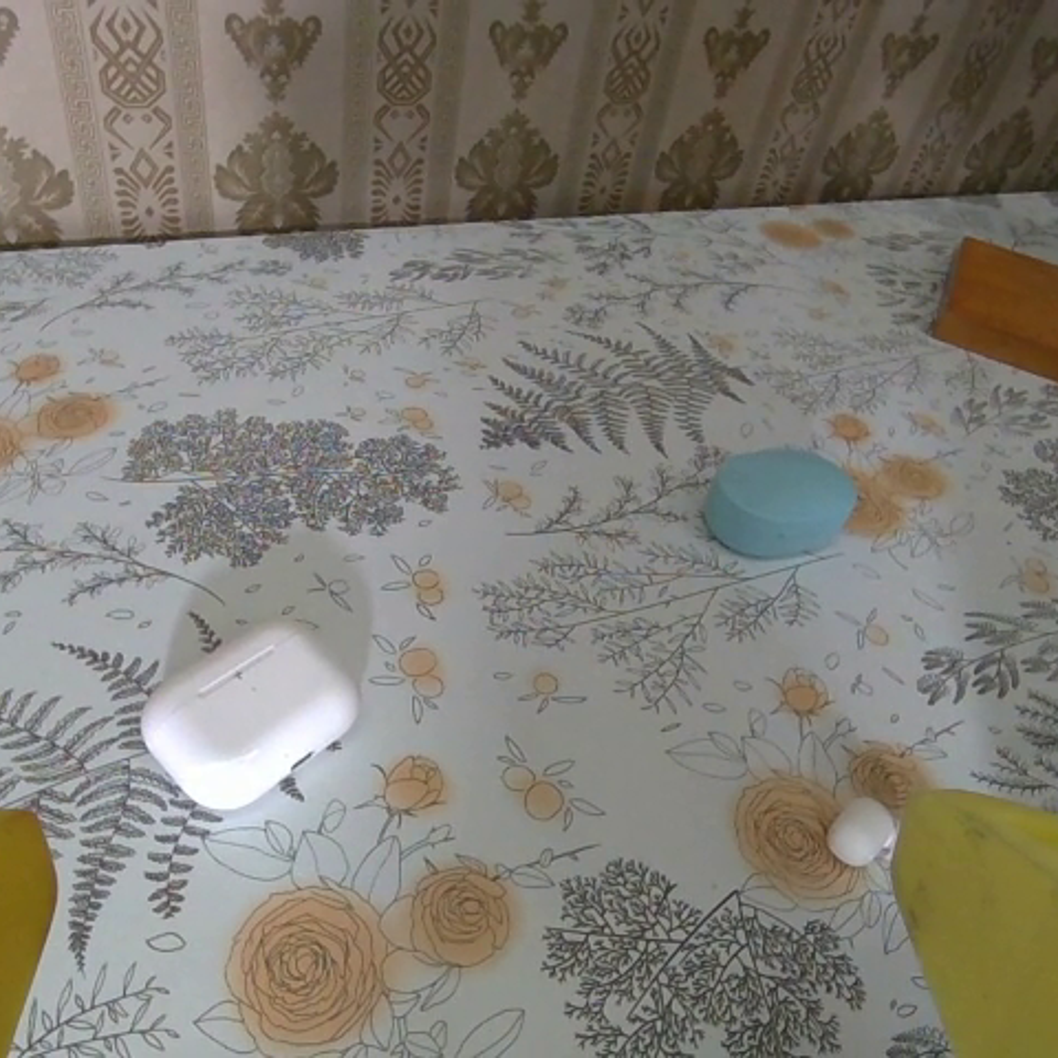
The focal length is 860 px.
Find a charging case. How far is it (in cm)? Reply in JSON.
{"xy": [234, 721], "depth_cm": 23.9}
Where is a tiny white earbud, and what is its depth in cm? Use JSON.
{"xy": [867, 827], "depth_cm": 24.8}
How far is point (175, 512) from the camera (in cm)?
32.1
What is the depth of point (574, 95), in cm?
50.8
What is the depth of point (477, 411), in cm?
38.9
